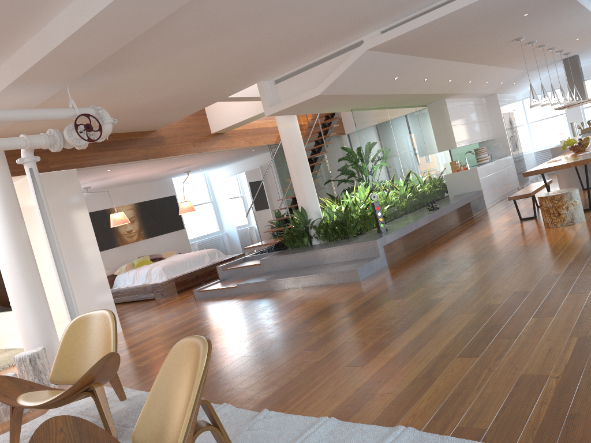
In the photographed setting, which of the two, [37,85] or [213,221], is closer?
[37,85]

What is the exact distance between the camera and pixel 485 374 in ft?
9.08

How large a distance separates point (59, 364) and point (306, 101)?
402cm

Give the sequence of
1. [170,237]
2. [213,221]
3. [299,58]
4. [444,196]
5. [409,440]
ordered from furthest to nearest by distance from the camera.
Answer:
[213,221] → [170,237] → [444,196] → [299,58] → [409,440]

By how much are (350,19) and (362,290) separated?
9.16 ft

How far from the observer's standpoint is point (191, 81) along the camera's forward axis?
5.67m

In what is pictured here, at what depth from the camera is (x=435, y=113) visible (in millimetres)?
10182

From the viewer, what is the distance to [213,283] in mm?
8241

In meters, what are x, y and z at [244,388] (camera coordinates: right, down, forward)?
(-0.35, 1.15, 3.52)

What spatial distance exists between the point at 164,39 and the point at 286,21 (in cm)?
108

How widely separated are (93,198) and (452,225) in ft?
23.9

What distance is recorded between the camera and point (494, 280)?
4590 mm

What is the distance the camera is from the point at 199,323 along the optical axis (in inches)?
241

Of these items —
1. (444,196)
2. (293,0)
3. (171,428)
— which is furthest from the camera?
(444,196)

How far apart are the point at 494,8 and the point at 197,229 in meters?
9.43

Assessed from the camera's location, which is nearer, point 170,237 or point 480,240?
point 480,240

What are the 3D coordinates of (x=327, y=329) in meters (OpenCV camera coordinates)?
(0.28, 0.94, 4.42)

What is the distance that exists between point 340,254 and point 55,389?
13.6 ft

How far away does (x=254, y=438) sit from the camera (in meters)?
2.71

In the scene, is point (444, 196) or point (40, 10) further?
point (444, 196)

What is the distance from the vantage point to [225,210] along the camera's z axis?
44.6 feet

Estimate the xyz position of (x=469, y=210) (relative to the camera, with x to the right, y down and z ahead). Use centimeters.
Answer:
(341, -22, 1004)

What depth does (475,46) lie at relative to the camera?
6.97 meters
